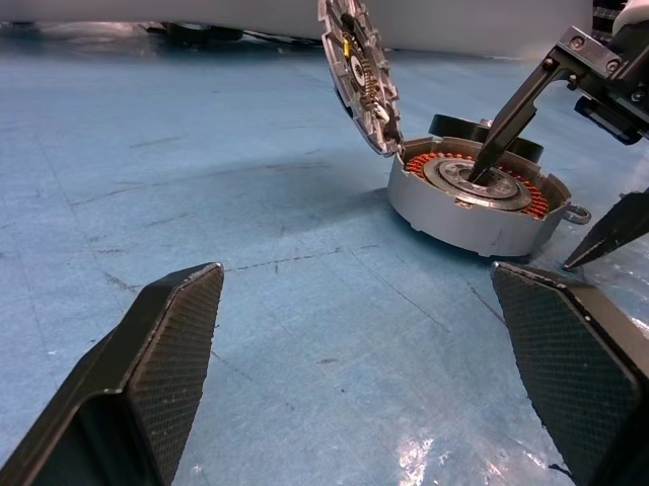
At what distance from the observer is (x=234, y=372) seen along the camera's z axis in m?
0.131

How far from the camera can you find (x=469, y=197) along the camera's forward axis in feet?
0.650

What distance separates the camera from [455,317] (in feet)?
0.555

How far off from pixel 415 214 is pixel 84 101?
27.1 centimetres

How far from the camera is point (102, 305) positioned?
14.5 cm

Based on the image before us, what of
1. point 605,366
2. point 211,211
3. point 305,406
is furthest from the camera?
point 211,211

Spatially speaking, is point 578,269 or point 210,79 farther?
point 210,79

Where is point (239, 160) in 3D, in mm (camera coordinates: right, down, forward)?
(-54, -55, 258)

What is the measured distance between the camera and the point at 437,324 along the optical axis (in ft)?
0.538

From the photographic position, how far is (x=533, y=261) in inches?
8.53

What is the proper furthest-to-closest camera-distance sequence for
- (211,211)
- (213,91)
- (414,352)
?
(213,91) > (211,211) > (414,352)

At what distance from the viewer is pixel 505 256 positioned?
0.210 m

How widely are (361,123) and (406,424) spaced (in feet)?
0.426

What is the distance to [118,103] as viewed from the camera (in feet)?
1.019

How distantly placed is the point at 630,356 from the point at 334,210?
17.4 centimetres

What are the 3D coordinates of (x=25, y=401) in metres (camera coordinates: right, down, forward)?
(-0.085, 0.045, 0.112)

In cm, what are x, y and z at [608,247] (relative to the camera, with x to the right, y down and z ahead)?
(14.0, 0.1, 19.2)

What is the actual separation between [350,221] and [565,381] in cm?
15.3

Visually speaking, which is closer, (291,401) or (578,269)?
(291,401)

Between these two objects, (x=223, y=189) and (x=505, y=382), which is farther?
(x=223, y=189)

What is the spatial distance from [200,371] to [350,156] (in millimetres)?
227

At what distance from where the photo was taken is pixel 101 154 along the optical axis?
239 mm

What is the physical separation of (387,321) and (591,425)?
0.316ft
